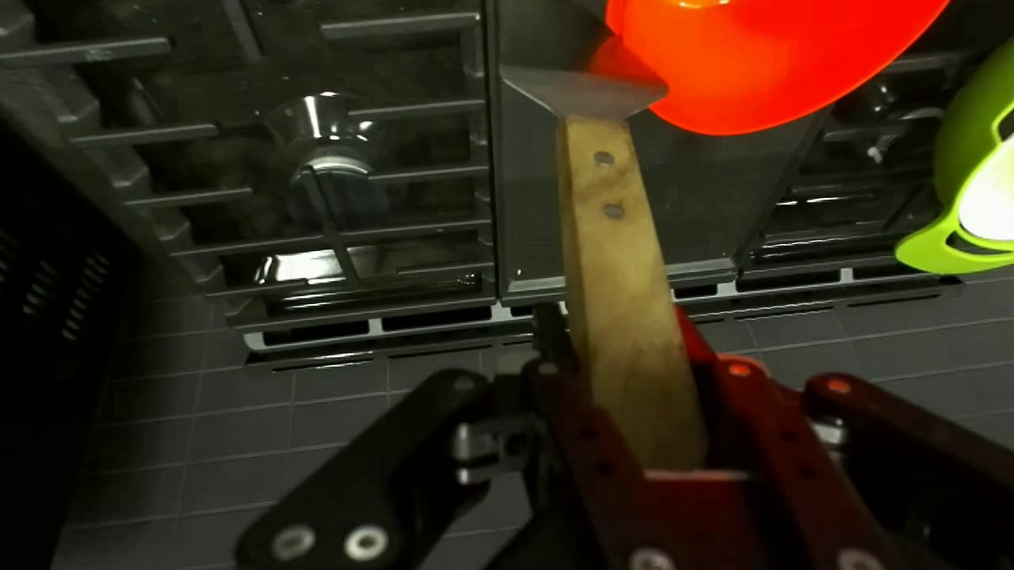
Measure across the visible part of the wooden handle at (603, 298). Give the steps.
Real size: about 2.8 cm
Edge pixels: (567, 308), (668, 283)
Apparent size = sqrt((668 - 567)^2 + (308 - 283)^2) = 104 px
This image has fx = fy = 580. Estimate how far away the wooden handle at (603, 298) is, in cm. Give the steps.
Depth = focal length * real size / apparent size = 580 * 2.8 / 104 = 15.6 cm
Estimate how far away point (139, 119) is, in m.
0.346
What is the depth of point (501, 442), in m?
0.119
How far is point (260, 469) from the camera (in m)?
0.560
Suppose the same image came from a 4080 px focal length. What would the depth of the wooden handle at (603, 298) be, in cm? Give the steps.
Depth = focal length * real size / apparent size = 4080 * 2.8 / 104 = 109.8 cm
